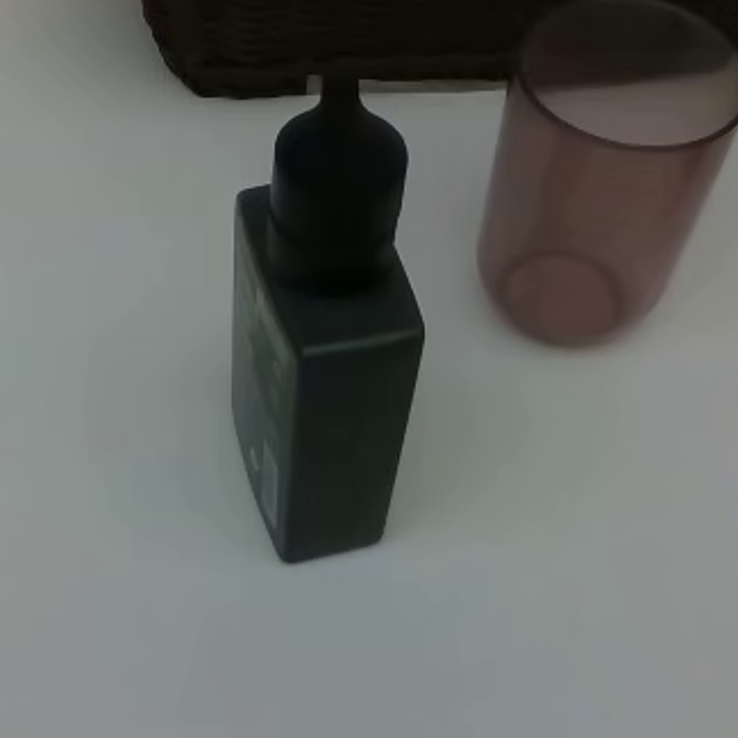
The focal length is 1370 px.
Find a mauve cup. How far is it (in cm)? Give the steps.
Pixel: (627, 103)
Opposite edges: (518, 328), (667, 4)
Apparent size = √((667 − 518)² + (328 − 4)²) = 357 px
True size ≈ 11.1 cm
Distance = focal length × true size ÷ apparent size = 1370 × 11.1 ÷ 357 = 42.6 cm
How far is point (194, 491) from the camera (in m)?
0.425
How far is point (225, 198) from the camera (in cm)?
50.1
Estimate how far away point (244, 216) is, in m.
0.365
